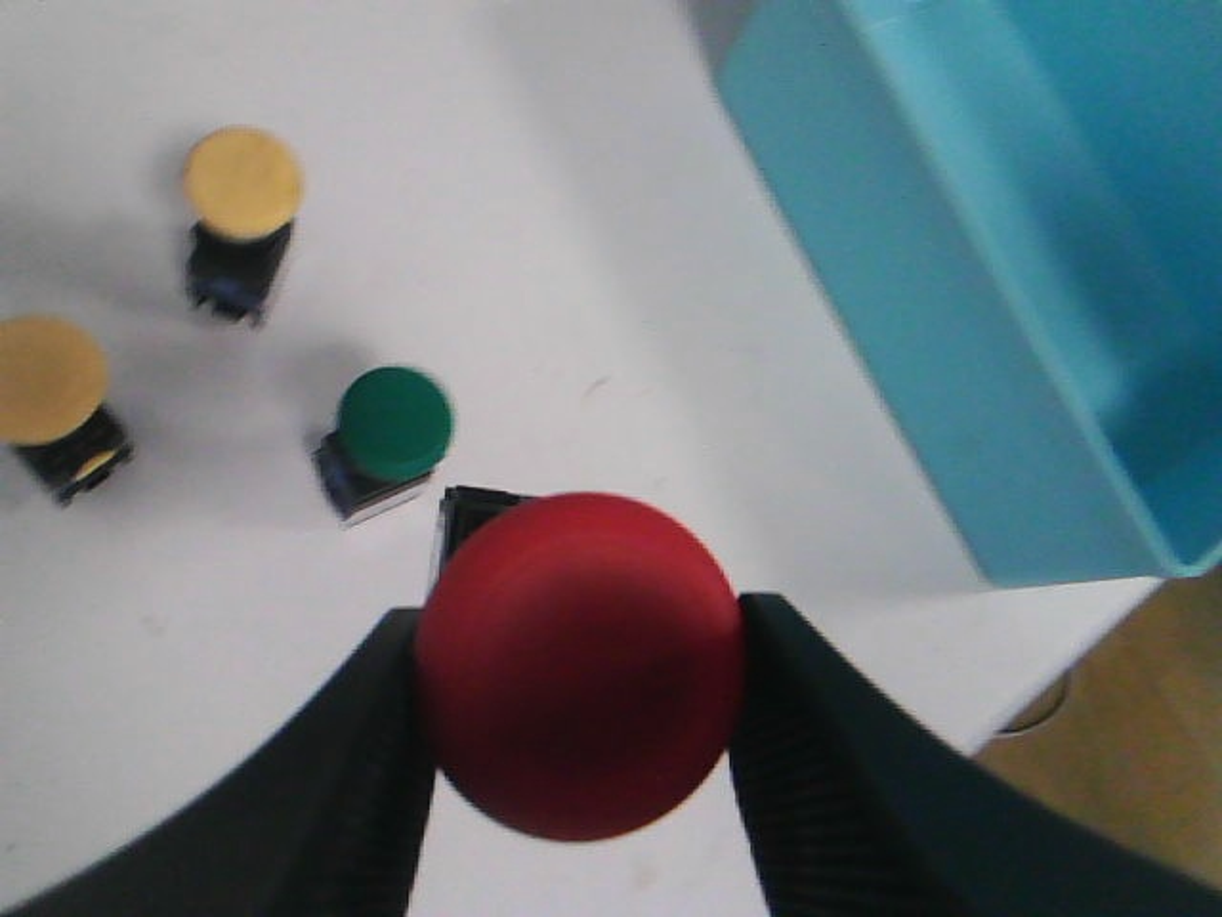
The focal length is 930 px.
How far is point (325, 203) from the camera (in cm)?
41.4
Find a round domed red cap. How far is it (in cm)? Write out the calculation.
Location: (579, 640)
Endpoints: (580, 495), (580, 839)
Apparent size = 839 - 495 = 344 px
Real size ~ 3.6 cm
Depth = focal length * real size / apparent size = 930 * 3.6 / 344 = 9.7 cm
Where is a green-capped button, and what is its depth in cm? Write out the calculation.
Location: (396, 419)
Endpoints: (338, 424), (451, 424)
Apparent size = 451 - 338 = 113 px
Real size ~ 3.7 cm
Depth = focal length * real size / apparent size = 930 * 3.7 / 113 = 30.5 cm
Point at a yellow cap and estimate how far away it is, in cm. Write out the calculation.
Location: (239, 176)
Endpoints: (218, 133), (268, 233)
Apparent size = sqrt((268 - 218)**2 + (233 - 133)**2) = 112 px
Real size ~ 3.8 cm
Depth = focal length * real size / apparent size = 930 * 3.8 / 112 = 31.6 cm
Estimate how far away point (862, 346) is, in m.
0.470
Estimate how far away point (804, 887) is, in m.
0.088
